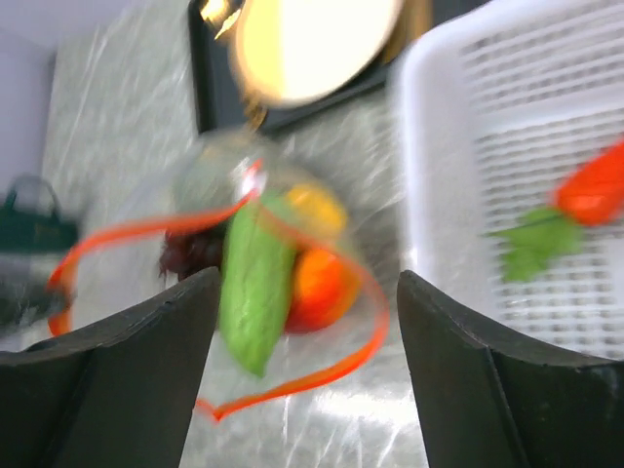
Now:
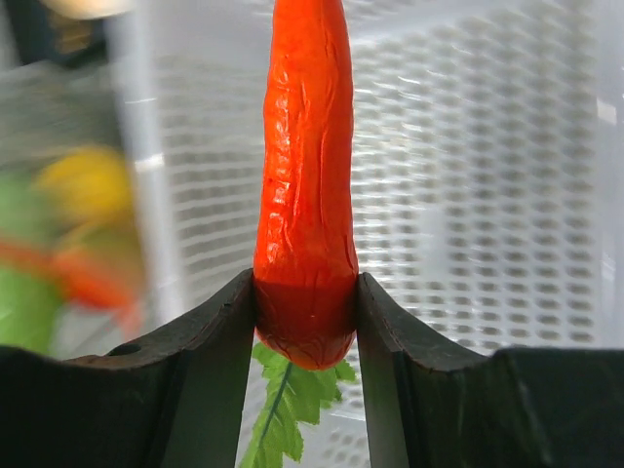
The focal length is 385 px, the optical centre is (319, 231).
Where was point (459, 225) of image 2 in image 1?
out of view
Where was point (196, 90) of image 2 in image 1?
[434, 136]
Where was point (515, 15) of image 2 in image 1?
out of view
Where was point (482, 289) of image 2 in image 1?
out of view
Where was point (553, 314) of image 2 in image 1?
out of view
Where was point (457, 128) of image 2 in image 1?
out of view
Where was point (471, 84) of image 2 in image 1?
out of view
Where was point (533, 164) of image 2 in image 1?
out of view
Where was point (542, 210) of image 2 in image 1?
out of view
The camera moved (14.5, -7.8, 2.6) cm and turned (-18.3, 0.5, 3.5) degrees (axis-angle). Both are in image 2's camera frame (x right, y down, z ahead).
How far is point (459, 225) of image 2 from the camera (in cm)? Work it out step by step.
Match in image 1: out of view, so can't triangulate
Depth by eye ≈ 23.7 cm
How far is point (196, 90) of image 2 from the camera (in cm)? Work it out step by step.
Match in image 1: (434, 136)
Lens distortion: small
Without the rotation = (434, 136) rotated by (18.3, -0.5, -3.5) degrees = (436, -19)
Parallax in x = 436 - 196 = 240 px
Pixels from centre = 436 - 319 = 117 px
Depth = (focal length * move right - pixels from centre * move ahead) / parallax = (385 * 14.5 - 117 * 2.6) / 240 = (5582.5 - 304.2) / 240 = 5278.3 / 240 = 22.0 cm
